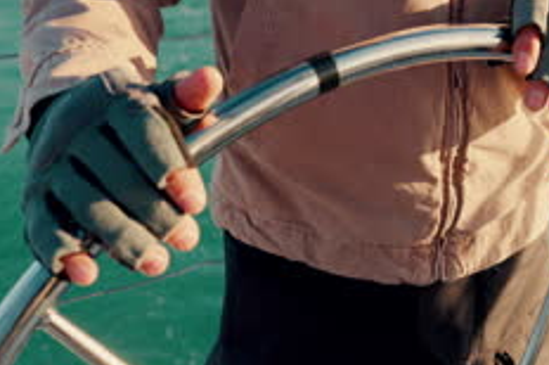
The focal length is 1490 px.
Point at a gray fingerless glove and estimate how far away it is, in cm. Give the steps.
Location: (102, 171)
Endpoints: (57, 271), (138, 84)
Size in pixels = sqrt((138 - 57)**2 + (271 - 84)**2) = 204 px
Real size ~ 14.5 cm
Depth = focal length * real size / size in pixels = 1490 * 14.5 / 204 = 105.9 cm
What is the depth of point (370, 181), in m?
1.415
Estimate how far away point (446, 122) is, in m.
1.387
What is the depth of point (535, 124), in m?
1.479
